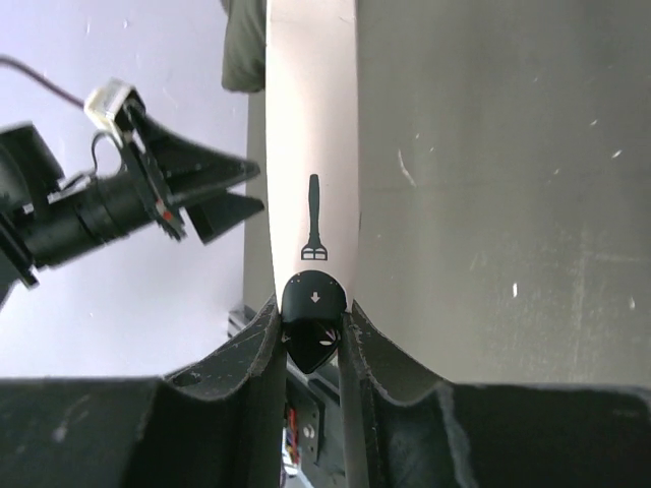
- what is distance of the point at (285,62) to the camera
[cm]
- Around 13.4 cm
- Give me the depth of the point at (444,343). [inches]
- Around 11.4 in
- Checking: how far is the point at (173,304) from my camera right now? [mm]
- Around 746 mm
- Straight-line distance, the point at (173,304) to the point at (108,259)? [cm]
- Around 13.9 cm
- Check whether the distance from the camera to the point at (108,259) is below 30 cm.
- Nope
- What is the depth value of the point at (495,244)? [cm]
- Around 25.1 cm
